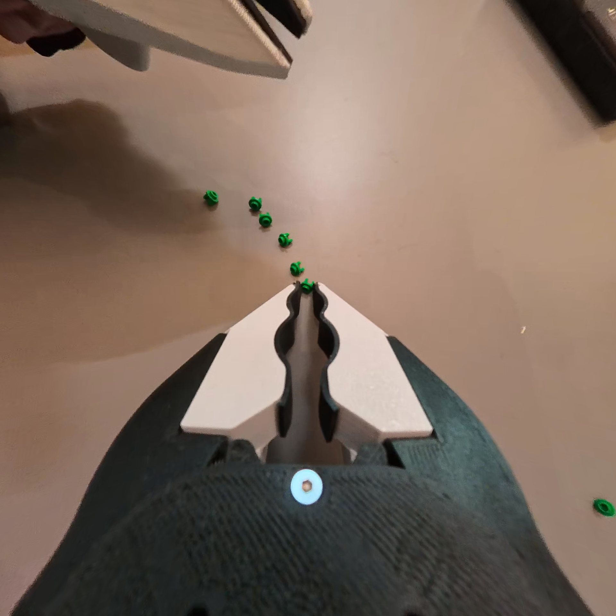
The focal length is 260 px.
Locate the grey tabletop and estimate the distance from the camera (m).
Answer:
(433, 233), 0.162 m

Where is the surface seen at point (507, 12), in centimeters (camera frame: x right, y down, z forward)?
(13.6, -20.1, 17.6)

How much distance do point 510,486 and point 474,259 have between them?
0.141 meters

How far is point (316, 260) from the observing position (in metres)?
0.158

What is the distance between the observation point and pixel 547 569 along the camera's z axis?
1.70 inches

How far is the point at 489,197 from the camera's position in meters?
0.165

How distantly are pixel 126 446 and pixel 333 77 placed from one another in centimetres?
22.0

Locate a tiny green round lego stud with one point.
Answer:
(307,286)

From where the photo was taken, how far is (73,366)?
0.148 m

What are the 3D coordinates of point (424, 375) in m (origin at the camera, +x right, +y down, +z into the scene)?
(0.035, 0.021, 0.079)

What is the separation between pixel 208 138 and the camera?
16.2 cm

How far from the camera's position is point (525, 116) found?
0.556 feet

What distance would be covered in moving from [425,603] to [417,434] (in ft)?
0.098

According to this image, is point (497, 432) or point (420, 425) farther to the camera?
point (497, 432)

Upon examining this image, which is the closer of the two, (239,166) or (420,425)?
(420,425)

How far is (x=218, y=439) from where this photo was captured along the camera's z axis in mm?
62

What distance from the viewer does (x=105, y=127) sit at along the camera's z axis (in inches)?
6.33

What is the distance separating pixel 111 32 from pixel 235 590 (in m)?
0.126
